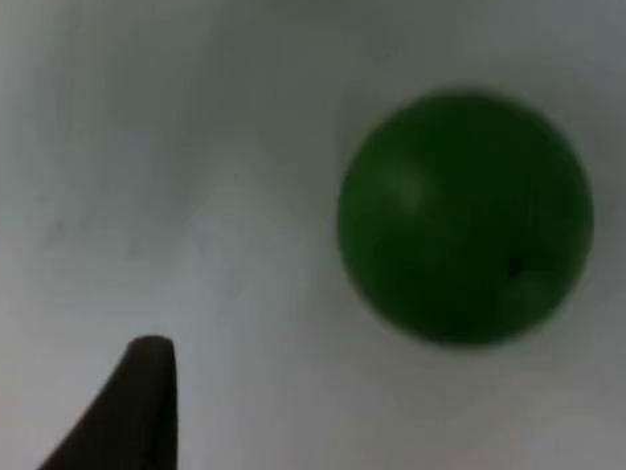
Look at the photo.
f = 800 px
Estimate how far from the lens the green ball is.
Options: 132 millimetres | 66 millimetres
132 millimetres
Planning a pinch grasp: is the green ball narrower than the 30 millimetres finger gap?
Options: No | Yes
No
